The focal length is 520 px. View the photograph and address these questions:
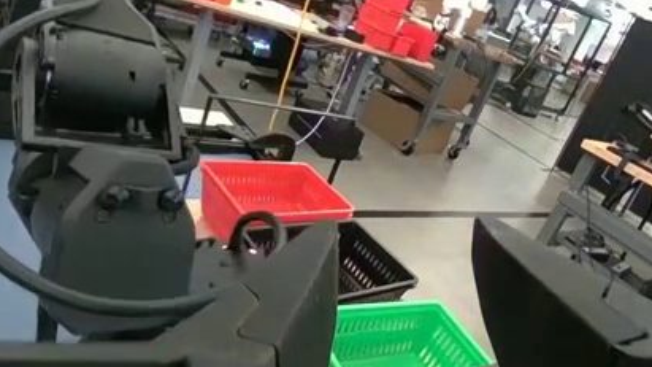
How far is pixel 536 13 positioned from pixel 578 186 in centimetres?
268.7

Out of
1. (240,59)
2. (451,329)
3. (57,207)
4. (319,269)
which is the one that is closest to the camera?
(319,269)

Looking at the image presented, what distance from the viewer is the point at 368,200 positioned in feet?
9.268

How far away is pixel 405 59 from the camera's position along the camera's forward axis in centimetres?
313.8

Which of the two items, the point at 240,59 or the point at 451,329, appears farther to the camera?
the point at 240,59

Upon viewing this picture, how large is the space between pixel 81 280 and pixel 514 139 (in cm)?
513.2

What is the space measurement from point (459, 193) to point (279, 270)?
3.490 meters

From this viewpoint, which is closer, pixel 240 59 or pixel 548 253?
pixel 548 253

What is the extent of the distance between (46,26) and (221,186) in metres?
0.298

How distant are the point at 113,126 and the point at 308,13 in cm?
296.7

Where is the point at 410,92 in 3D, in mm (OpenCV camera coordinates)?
(620, -665, 3706)

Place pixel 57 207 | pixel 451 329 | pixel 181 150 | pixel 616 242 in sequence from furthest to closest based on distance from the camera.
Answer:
1. pixel 616 242
2. pixel 451 329
3. pixel 181 150
4. pixel 57 207

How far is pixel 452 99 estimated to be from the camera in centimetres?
380.5

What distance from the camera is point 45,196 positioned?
0.242 meters

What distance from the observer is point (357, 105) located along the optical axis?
3.533 metres

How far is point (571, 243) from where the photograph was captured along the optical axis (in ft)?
9.427

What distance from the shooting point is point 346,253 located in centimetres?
57.6

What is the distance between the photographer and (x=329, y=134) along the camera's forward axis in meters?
3.241

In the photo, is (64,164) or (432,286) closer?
(64,164)

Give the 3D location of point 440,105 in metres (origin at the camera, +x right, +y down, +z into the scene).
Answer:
(0.843, -0.574, 3.711)

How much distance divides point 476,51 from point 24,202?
3638 mm

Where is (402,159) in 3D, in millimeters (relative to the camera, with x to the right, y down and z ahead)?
(541, -171, 3599)

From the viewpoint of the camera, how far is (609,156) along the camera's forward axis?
240.9 centimetres
